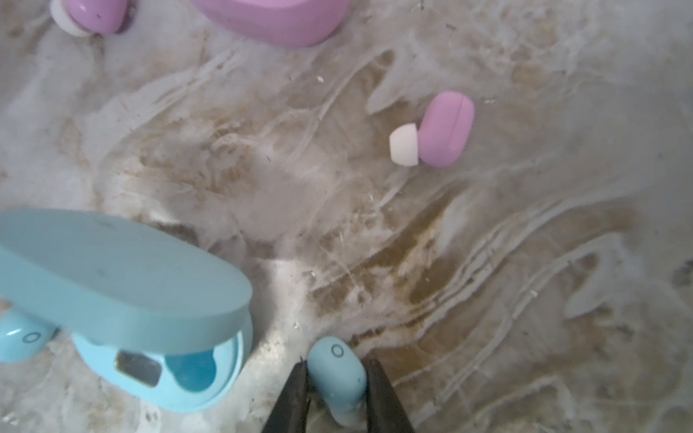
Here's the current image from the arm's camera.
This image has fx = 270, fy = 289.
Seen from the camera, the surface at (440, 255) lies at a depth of 9.5 cm.
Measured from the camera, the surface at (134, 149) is 10.0 cm away.
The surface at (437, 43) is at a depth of 9.5 cm.
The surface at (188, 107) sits 9.9 cm from the camera.
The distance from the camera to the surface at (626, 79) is 9.3 cm.
